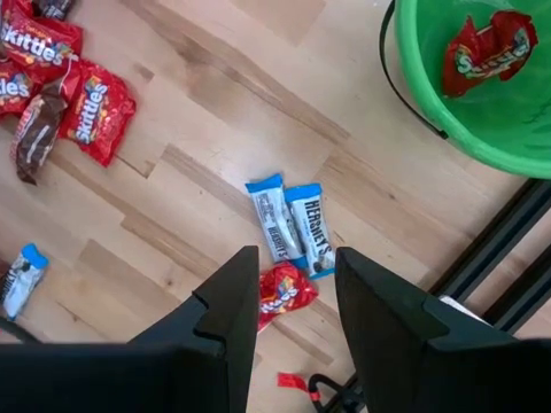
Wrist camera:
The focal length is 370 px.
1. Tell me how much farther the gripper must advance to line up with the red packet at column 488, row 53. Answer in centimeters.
21 centimeters ahead.
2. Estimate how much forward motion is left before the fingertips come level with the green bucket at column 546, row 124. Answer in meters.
That'd be 0.16 meters.
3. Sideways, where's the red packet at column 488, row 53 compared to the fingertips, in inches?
Close to 6 inches to the right.
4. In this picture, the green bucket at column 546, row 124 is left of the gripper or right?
For the green bucket at column 546, row 124, it's right.
